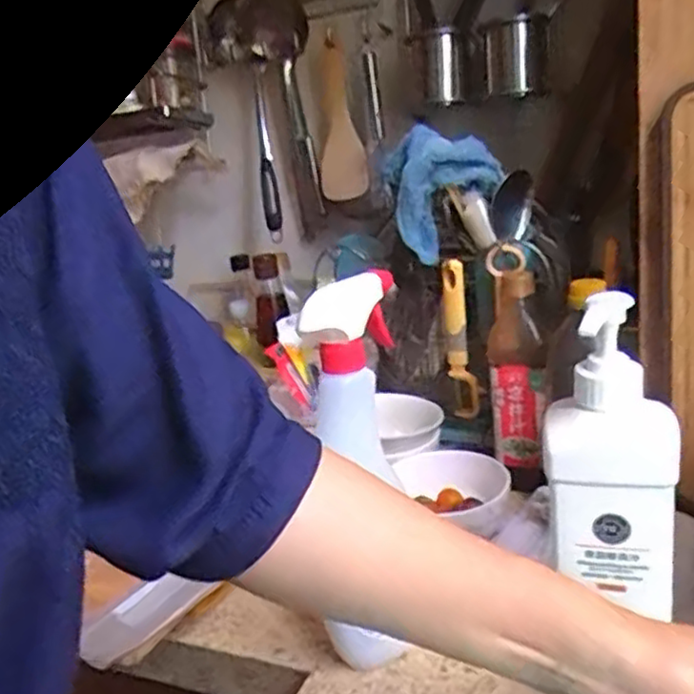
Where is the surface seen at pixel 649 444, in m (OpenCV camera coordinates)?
(0.193, 0.062, 0.443)

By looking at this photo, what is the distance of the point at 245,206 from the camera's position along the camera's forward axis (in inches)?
43.96

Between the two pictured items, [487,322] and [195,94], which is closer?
[487,322]

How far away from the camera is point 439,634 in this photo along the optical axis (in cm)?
34.3

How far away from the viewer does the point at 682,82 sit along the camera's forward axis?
58.8 cm

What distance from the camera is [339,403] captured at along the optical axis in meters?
0.511

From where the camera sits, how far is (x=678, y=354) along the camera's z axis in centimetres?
63.7

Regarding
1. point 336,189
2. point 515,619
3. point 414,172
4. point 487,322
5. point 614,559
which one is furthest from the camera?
point 336,189

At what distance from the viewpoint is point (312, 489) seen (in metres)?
0.360

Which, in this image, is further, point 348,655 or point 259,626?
point 259,626

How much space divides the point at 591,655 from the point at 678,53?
51.2 centimetres

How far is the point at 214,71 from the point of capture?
1043mm

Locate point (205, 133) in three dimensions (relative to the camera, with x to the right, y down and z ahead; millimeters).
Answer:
(-222, -334, 1093)

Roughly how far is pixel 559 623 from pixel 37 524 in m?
0.238

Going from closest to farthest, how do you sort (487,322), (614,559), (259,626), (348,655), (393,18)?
(614,559) → (348,655) → (259,626) → (487,322) → (393,18)

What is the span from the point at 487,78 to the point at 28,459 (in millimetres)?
754

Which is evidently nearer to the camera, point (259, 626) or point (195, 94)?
point (259, 626)

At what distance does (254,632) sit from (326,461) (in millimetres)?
316

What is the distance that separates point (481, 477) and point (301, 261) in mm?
512

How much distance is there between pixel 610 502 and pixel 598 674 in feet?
0.449

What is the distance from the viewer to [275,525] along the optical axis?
34.4 centimetres

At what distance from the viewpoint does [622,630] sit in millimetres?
327

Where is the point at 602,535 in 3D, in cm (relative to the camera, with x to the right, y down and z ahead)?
(16.4, 12.1, 44.7)
